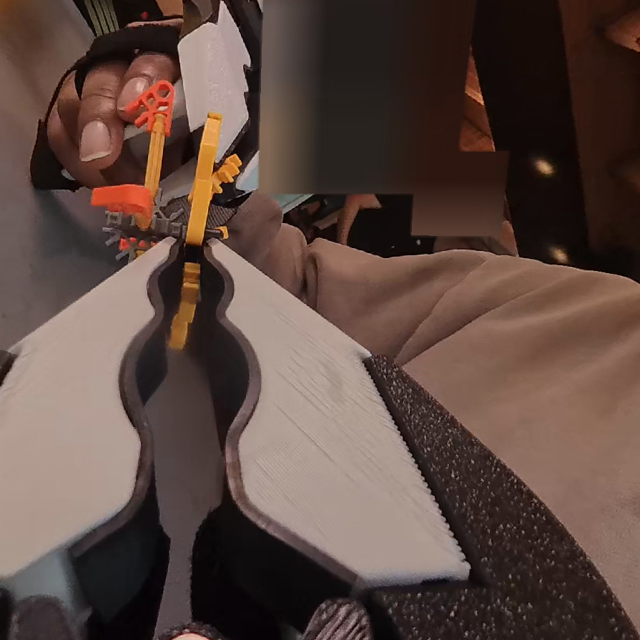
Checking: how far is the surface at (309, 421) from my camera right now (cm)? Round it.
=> That's 9 centimetres.
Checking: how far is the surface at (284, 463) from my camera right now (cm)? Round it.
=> That's 8 centimetres.
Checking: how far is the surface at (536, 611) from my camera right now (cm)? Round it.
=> That's 7 centimetres.
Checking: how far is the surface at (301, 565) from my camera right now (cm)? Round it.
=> That's 7 centimetres.
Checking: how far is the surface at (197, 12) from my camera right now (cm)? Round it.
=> That's 20 centimetres.
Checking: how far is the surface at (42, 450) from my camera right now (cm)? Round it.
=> That's 7 centimetres.
